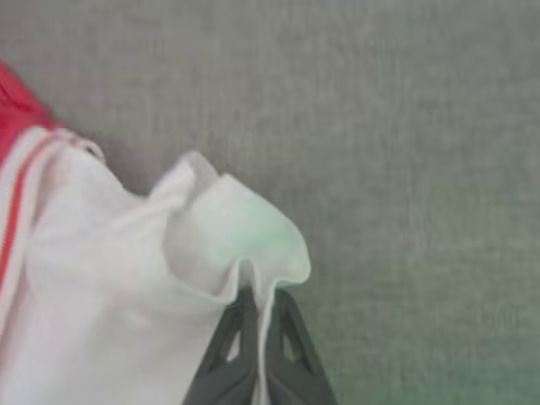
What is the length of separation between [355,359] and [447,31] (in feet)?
0.286

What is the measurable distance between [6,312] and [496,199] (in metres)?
0.125

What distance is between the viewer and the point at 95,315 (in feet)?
0.345

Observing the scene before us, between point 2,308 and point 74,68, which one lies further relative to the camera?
point 74,68

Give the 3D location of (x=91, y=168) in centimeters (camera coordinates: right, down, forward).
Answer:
(-4.5, -0.9, 11.6)

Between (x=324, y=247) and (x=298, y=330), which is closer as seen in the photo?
(x=298, y=330)

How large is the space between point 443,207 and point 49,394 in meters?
0.106

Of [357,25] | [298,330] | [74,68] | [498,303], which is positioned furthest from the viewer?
[74,68]

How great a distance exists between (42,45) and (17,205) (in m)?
0.069

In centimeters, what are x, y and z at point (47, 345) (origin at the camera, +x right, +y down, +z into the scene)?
(-5.5, 3.6, 11.0)

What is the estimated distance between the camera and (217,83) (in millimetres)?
135

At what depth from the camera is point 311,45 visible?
130 millimetres

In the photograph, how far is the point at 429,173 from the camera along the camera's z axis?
0.115m

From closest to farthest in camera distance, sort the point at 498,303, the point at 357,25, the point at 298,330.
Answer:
the point at 298,330 → the point at 498,303 → the point at 357,25

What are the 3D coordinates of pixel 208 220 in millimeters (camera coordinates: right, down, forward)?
(-14, 4, 102)

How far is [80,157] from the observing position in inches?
4.62

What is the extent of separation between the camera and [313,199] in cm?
12.0

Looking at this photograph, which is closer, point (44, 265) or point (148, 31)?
point (44, 265)

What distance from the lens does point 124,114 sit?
0.141m

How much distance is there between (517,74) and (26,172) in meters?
0.126

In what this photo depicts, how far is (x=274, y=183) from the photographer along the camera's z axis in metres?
0.124

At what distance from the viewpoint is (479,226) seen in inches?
4.31

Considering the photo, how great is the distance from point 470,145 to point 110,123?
0.102 metres
